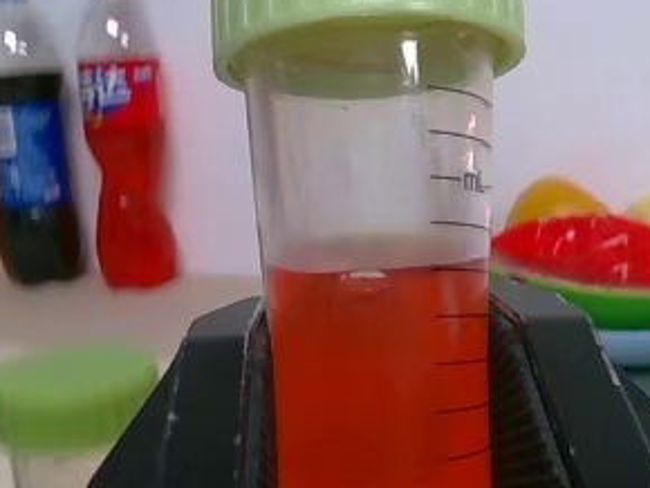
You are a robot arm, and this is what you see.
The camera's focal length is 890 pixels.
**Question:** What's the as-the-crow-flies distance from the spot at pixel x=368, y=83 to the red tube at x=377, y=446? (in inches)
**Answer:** around 1.4 in

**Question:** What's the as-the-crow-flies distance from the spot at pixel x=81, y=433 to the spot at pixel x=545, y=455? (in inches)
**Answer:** around 4.4 in

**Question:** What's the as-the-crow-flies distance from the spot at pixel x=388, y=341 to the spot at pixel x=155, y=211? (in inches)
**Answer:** around 25.1 in

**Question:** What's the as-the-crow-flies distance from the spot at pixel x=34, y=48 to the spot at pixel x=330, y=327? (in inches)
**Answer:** around 26.6 in

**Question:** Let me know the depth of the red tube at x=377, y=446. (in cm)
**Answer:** around 8.7 cm

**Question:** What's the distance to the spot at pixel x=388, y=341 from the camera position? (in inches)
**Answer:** around 3.4 in

